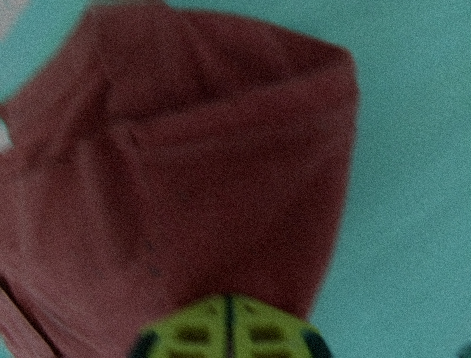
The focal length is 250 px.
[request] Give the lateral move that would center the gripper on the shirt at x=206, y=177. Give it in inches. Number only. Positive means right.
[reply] -0.4
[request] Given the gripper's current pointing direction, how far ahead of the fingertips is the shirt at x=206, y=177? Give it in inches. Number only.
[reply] 0.4
